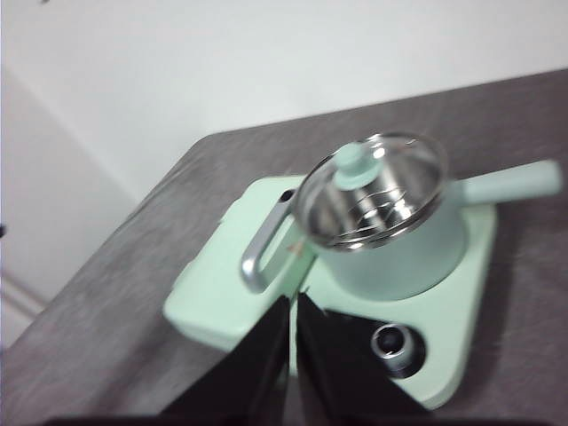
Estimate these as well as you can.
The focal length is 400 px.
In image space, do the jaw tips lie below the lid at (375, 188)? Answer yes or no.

yes

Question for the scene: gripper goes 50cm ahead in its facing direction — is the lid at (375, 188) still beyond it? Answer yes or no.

no

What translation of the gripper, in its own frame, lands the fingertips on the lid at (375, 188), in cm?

right 8.2 / down 4.7 / forward 26.6

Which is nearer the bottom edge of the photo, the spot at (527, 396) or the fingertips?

the spot at (527, 396)

